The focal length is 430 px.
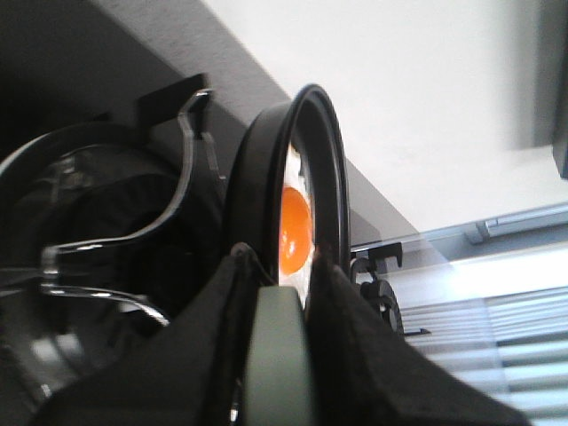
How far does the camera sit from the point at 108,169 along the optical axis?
23.6 centimetres

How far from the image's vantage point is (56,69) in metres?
0.237

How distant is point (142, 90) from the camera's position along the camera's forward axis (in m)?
0.299

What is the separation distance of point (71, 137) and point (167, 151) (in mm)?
74

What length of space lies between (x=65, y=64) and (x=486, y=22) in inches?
16.05

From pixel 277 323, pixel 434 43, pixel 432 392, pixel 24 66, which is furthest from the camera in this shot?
pixel 434 43

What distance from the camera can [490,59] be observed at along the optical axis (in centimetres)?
51.7

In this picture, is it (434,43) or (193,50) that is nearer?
(193,50)

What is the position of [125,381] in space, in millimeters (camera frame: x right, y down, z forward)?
(-22, 26, 60)

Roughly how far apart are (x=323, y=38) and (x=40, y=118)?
1.019 feet

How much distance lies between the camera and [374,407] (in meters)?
0.061

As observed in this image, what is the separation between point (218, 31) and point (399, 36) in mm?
190

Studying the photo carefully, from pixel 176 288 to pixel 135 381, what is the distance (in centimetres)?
17.5

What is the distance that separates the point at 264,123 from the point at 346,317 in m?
0.109

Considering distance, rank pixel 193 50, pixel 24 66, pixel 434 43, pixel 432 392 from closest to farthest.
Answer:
pixel 432 392
pixel 24 66
pixel 193 50
pixel 434 43

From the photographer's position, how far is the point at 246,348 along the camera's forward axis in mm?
96

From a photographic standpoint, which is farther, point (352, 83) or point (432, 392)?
point (352, 83)

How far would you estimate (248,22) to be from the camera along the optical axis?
1.417 ft

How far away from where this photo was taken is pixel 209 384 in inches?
2.44

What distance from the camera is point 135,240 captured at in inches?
7.58

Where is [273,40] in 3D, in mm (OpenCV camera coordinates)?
(-11, -159, 455)

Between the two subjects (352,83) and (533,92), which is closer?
(352,83)

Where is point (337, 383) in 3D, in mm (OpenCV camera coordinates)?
(10, 35, 80)
